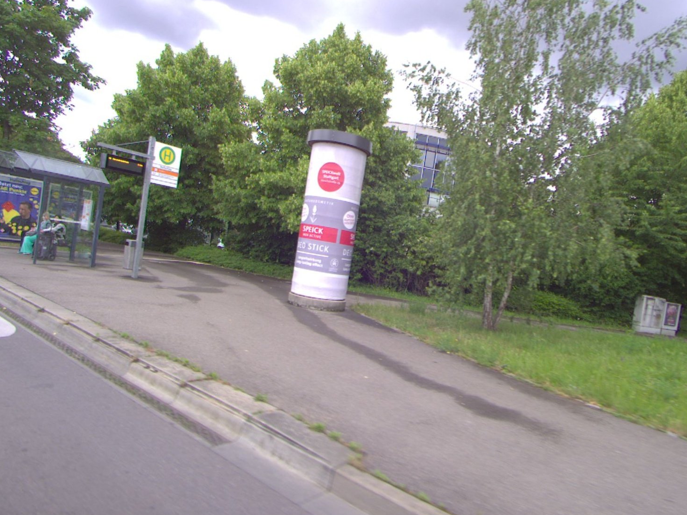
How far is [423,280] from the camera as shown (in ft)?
65.2

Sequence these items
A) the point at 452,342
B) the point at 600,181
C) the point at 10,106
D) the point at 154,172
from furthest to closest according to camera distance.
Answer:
the point at 10,106 → the point at 154,172 → the point at 600,181 → the point at 452,342

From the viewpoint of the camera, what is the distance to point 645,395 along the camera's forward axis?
233 inches

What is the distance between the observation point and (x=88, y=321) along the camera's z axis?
662cm

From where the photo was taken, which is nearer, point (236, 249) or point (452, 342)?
point (452, 342)

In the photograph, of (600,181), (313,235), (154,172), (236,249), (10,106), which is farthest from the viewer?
(236,249)

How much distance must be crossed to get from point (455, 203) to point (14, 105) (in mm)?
17834

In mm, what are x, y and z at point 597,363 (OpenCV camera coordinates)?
(4009, 1609, 7016)

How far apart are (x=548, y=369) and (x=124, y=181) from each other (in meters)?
23.2

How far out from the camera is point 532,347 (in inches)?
337

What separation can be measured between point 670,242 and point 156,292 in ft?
58.4

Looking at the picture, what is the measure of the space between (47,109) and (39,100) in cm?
41

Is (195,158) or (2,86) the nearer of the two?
(2,86)

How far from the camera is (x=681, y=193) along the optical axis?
1918 cm

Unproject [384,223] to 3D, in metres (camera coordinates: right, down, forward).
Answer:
(1.75, -1.40, 19.65)

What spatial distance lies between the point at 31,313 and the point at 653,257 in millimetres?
20794

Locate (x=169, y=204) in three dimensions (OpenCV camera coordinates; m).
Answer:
(-8.88, -2.61, 24.48)

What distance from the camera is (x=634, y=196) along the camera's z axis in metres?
19.0

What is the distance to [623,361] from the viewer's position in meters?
7.40

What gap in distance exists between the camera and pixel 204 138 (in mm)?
25240

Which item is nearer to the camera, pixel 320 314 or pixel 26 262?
pixel 320 314

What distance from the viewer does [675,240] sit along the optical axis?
18707mm

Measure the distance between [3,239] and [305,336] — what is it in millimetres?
13208
